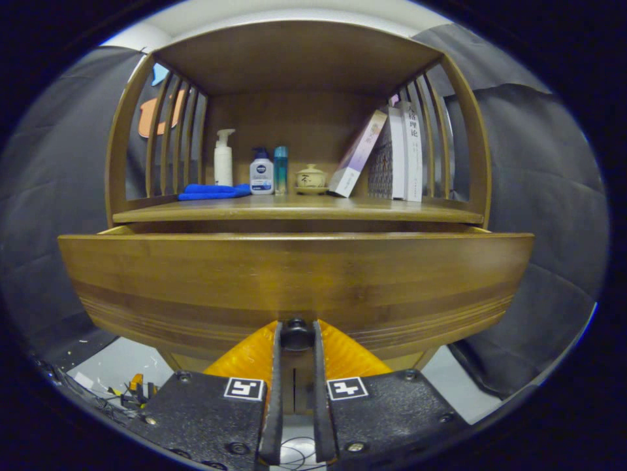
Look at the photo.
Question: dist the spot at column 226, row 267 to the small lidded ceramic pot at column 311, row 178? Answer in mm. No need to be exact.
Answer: 384 mm

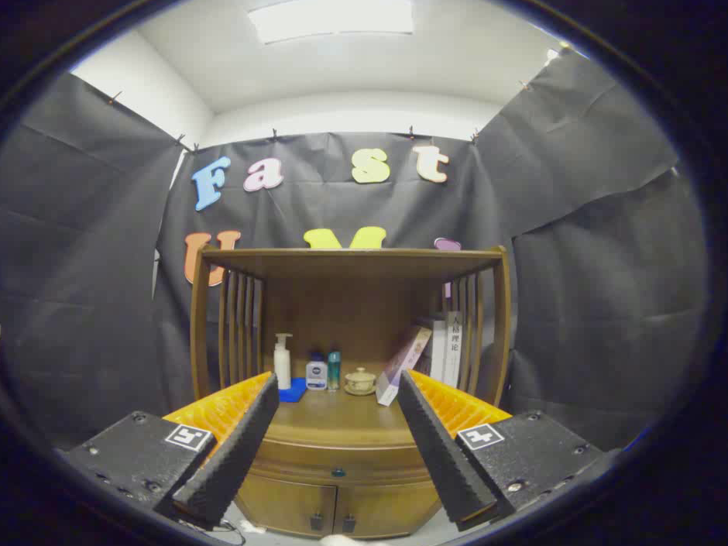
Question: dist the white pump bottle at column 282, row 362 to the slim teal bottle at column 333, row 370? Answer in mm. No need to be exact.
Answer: 142 mm

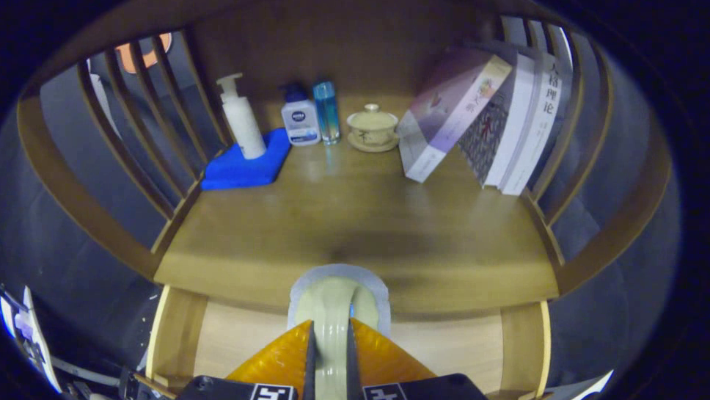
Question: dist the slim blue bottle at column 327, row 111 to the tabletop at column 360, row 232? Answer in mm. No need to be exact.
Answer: 238 mm

